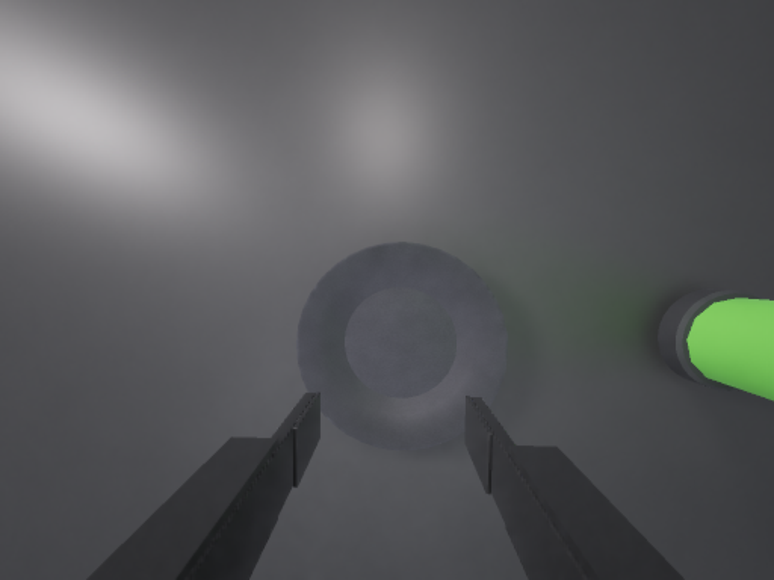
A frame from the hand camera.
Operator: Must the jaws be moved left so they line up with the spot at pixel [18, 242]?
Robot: Yes.
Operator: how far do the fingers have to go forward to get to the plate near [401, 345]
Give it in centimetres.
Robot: About 13.8 centimetres.
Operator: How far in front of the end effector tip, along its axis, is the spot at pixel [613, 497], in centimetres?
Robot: About 13.6 centimetres.
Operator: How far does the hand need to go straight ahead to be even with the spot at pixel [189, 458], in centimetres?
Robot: About 15.1 centimetres.
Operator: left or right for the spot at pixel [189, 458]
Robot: Left.
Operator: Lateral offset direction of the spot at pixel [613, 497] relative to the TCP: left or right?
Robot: Right.
